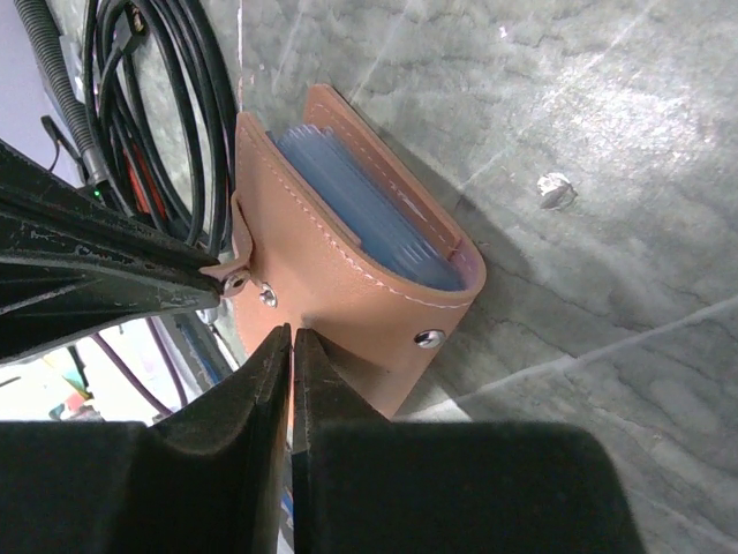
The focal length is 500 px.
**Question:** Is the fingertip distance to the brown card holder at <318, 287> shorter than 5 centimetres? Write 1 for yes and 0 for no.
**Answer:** 1

